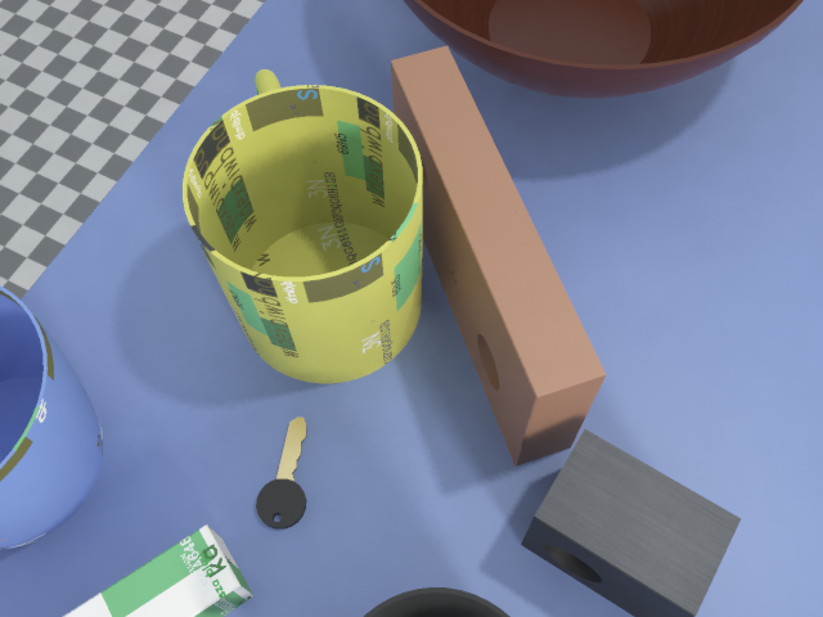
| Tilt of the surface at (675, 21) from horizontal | 43 degrees |
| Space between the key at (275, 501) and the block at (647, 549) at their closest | 94 millimeters |
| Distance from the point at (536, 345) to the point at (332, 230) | 158 millimeters |
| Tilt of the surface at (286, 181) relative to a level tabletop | 89 degrees |
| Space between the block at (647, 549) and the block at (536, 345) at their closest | 7 millimeters |
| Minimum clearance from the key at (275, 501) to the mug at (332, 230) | 18 millimeters |
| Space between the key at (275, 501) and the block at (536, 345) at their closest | 83 millimeters |
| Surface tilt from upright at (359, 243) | 90 degrees |
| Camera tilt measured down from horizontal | 63 degrees |
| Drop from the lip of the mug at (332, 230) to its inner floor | 98 millimeters |
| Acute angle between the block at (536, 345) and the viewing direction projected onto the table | 16 degrees |
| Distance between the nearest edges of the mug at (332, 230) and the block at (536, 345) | 8 millimeters |
